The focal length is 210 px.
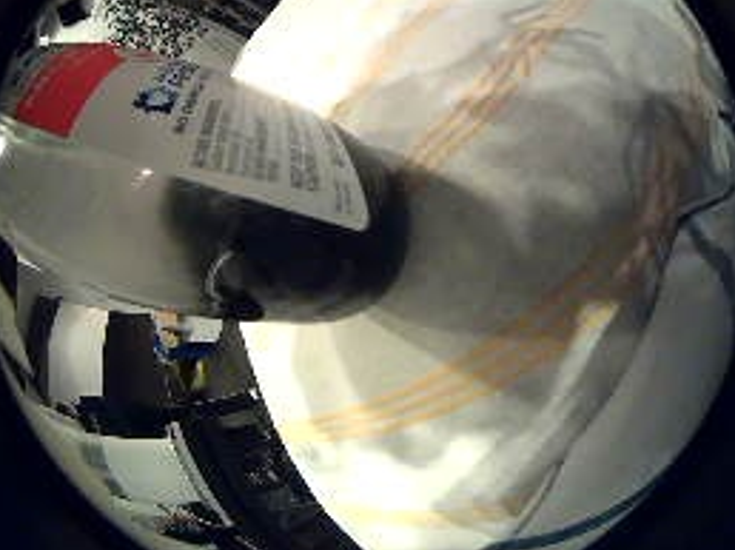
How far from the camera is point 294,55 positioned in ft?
0.483

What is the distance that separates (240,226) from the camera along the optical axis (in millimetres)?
34

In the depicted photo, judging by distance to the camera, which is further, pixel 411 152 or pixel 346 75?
pixel 346 75

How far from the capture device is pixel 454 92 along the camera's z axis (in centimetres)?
5.9

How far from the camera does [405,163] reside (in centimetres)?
7.4

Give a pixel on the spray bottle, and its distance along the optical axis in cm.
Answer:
[220, 135], 2.8 cm

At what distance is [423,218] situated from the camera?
71 millimetres

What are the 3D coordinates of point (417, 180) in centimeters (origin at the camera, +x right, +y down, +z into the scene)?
(1.8, -3.3, 7.1)

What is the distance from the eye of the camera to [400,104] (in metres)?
0.074

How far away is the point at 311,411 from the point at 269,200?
11.5cm

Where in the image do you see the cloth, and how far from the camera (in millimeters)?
(522,155), 49 millimeters

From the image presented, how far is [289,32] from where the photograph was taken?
180 millimetres

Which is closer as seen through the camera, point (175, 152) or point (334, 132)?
point (175, 152)

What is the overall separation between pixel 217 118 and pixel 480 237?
2.86 inches

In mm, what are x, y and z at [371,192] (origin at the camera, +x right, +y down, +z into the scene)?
(1, -23, 58)

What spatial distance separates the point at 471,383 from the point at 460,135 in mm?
82

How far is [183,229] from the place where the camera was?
27mm

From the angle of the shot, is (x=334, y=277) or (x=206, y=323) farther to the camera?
(x=206, y=323)

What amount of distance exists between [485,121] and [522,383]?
8.4cm
